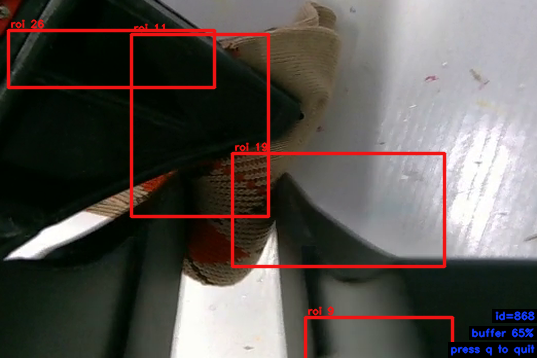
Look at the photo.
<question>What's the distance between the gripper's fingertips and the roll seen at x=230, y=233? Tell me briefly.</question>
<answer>The separation between the fingertips and the roll seen at x=230, y=233 measures 0.022 m.</answer>
